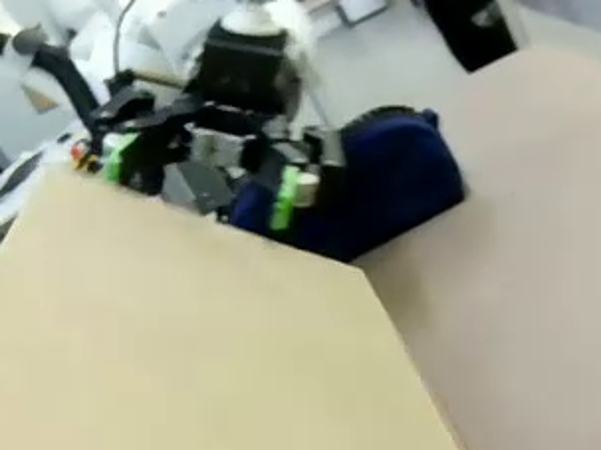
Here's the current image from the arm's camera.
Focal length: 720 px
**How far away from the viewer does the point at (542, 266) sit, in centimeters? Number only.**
47.4

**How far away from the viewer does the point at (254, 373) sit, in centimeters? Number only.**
25.9

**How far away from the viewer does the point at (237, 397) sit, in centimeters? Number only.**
23.9

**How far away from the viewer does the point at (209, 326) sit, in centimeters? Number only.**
27.6

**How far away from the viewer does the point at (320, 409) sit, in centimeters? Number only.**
25.8

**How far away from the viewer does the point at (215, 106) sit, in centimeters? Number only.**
46.0

